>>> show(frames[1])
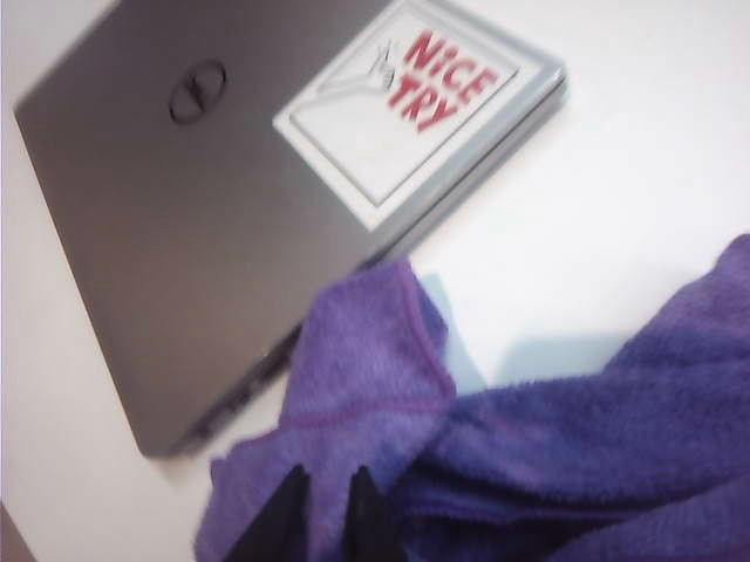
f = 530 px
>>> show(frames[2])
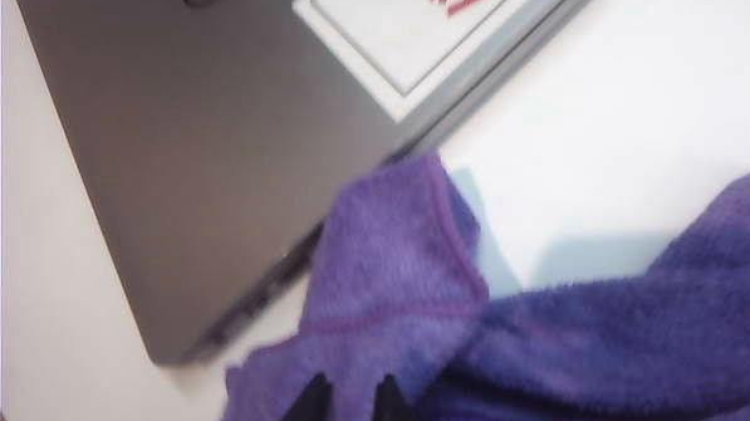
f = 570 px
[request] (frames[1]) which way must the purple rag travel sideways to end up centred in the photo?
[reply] left
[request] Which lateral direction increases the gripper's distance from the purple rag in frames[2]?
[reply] left
